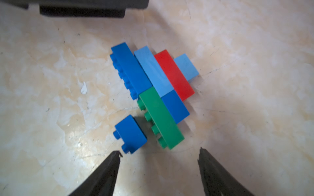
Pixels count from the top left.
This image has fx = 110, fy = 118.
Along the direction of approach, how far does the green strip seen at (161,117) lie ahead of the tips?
3.6 centimeters.
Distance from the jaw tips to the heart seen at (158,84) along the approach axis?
5.9 centimeters.
